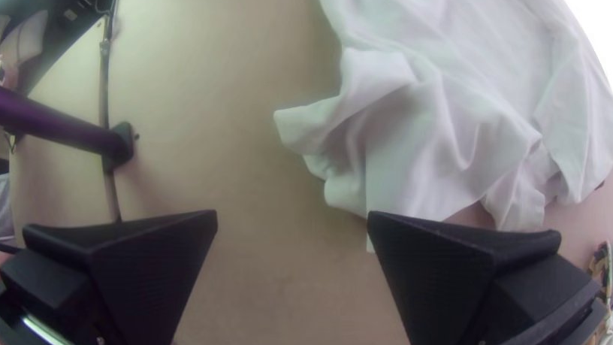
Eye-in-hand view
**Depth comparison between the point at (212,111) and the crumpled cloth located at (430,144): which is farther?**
That would be the point at (212,111).

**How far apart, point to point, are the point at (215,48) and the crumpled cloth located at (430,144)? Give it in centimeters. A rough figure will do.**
Close to 22 centimeters.

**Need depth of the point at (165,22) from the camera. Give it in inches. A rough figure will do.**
Around 10 inches.

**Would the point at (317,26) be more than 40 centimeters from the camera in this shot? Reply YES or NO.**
NO

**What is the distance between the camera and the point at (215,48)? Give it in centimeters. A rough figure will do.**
Maybe 23 centimeters.

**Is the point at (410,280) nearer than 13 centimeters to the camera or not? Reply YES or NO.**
YES

